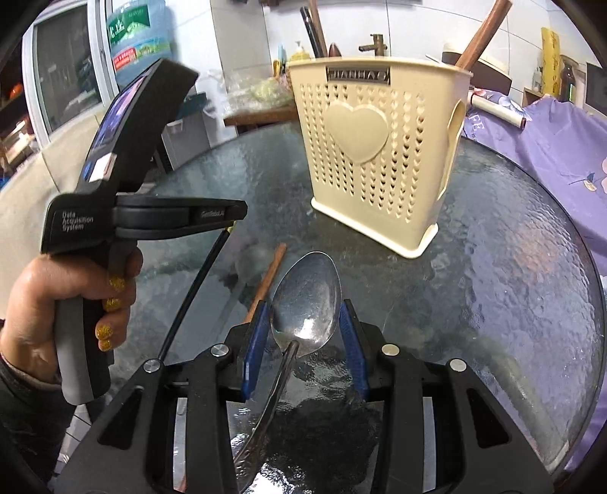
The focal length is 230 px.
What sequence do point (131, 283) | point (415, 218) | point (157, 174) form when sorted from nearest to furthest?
point (131, 283) < point (415, 218) < point (157, 174)

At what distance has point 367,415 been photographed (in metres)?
0.11

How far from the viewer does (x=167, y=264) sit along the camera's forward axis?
226 millimetres

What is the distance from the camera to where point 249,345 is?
0.262ft

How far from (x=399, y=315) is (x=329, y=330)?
0.07 m

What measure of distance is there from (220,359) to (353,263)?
0.15 metres

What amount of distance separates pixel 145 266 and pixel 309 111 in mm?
241

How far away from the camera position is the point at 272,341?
0.511 ft

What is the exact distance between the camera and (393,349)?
75mm

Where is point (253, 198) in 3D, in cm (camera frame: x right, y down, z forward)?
(-6.4, -6.0, 29.5)

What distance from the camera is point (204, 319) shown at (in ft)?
0.57

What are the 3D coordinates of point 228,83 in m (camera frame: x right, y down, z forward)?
(-0.285, -0.617, 0.706)

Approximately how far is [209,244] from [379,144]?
0.636 feet

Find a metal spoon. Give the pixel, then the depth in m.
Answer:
(307,300), 0.114 m

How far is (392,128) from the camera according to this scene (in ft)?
0.43

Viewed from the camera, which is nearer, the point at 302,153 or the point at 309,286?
the point at 309,286

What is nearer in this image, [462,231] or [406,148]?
[406,148]

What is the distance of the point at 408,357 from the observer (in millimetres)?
70

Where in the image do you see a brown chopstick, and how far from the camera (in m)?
[265, 281], 0.189 m

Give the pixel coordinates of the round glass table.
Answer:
(511, 266)

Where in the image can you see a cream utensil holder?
(374,151)
